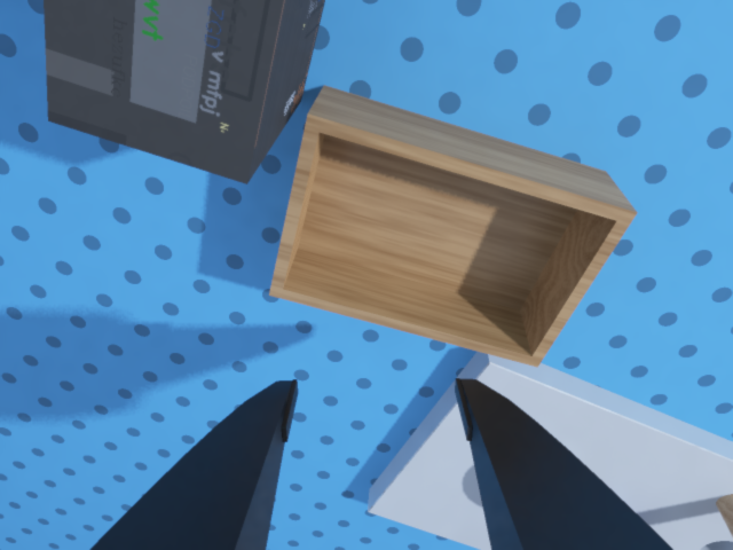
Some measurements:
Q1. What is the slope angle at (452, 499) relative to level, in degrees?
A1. 0°

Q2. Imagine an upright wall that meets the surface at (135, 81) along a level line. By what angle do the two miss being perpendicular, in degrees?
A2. 0°

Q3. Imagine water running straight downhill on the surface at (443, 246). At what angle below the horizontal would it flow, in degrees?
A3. 0°

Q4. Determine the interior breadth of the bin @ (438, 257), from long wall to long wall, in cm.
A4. 5.5 centimeters

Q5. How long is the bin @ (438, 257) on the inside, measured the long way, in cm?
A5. 8.8 centimeters

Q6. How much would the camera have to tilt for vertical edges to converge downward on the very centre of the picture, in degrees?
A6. 34°

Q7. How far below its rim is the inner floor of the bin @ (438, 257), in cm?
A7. 2.6 centimeters

